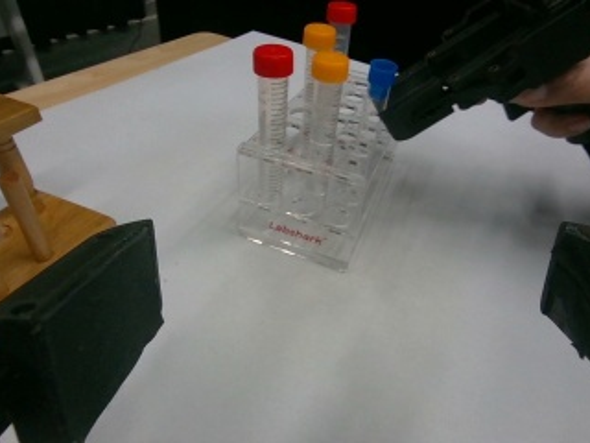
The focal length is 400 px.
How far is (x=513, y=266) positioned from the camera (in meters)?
0.279

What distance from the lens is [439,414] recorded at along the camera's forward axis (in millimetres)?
197

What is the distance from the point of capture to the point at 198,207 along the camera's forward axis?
30.2 cm

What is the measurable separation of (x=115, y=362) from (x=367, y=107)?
0.873 feet

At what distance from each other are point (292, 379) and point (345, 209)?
3.93 inches

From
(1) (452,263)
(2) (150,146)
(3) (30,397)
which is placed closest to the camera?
(3) (30,397)

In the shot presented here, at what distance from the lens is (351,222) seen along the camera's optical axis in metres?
0.242

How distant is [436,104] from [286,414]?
186 millimetres

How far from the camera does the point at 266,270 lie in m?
0.262

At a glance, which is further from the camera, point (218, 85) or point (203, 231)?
point (218, 85)

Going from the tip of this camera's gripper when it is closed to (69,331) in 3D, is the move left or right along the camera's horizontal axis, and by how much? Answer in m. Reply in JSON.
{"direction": "left", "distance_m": 0.049}

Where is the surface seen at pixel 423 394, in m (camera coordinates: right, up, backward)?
(0.067, -0.090, -0.205)

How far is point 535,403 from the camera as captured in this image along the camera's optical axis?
204 millimetres

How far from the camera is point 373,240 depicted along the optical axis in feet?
0.952

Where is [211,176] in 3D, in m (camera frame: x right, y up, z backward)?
(-0.069, 0.037, -0.333)

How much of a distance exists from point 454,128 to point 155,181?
0.315 m

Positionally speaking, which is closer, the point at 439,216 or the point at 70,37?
the point at 439,216

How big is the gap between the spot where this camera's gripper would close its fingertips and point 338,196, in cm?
12.6

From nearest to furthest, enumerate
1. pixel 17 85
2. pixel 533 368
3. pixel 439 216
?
pixel 533 368, pixel 439 216, pixel 17 85

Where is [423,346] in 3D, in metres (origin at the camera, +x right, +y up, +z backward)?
(0.074, -0.072, -0.226)

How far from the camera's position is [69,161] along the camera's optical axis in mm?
333

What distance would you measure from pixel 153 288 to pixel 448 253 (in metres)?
0.246

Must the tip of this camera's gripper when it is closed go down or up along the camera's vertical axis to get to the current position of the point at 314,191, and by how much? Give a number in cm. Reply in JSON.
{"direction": "up", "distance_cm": 2.5}

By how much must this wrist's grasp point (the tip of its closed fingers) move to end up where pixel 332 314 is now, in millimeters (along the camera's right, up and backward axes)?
(7, -49, -127)

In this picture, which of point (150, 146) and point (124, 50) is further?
point (124, 50)

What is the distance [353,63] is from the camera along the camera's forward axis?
55.2 centimetres
